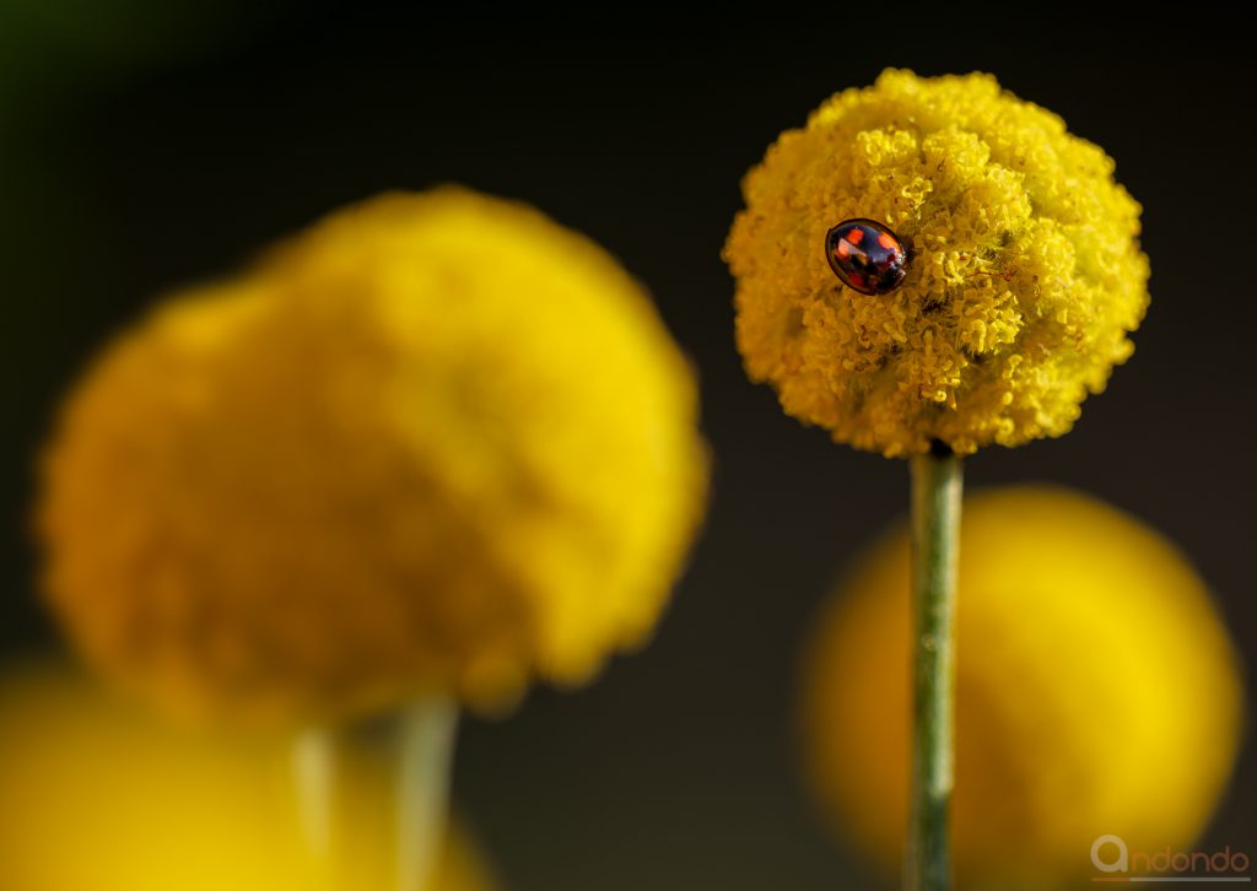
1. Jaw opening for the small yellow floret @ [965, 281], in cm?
2.2 centimetres
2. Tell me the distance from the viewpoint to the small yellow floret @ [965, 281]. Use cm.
12.8 centimetres
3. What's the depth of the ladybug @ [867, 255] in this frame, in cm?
12.7 centimetres
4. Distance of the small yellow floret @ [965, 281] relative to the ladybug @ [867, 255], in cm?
0.6 centimetres
